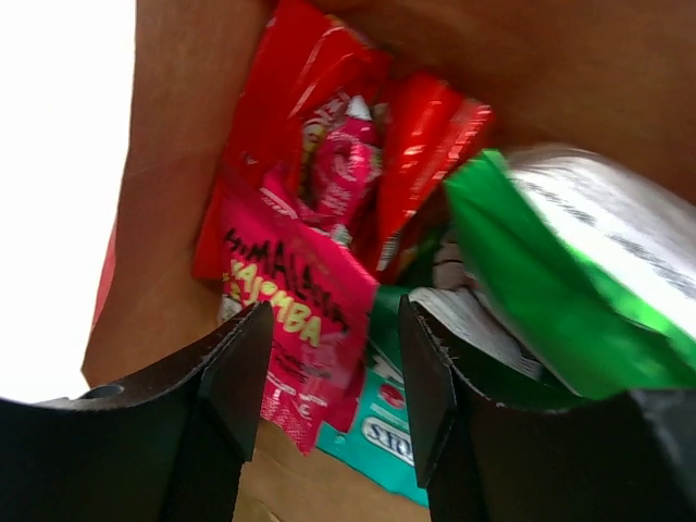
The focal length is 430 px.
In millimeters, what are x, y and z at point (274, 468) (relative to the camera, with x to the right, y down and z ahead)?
(-43, 109, 225)

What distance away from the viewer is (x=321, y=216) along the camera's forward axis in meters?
0.186

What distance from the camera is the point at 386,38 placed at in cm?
18.6

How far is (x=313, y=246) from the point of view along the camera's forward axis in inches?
6.27

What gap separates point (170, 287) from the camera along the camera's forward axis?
185mm

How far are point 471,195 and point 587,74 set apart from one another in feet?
0.309

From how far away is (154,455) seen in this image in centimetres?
6.3

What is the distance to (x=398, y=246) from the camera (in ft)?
0.663

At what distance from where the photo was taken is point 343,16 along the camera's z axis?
180 millimetres

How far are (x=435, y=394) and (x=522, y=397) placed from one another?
3.2 centimetres

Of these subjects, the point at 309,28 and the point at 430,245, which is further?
the point at 430,245

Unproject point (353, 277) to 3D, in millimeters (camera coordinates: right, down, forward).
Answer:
(0, 5, 147)

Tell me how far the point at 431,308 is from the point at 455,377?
0.240 ft

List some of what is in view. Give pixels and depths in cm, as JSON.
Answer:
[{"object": "teal packet", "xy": [386, 430], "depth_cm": 23.1}, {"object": "pink packet", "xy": [299, 310], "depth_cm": 16.8}]

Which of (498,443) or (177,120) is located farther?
(177,120)

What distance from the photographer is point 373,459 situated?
228mm

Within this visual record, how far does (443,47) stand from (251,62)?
0.080 m

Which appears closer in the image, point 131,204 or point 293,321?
point 131,204
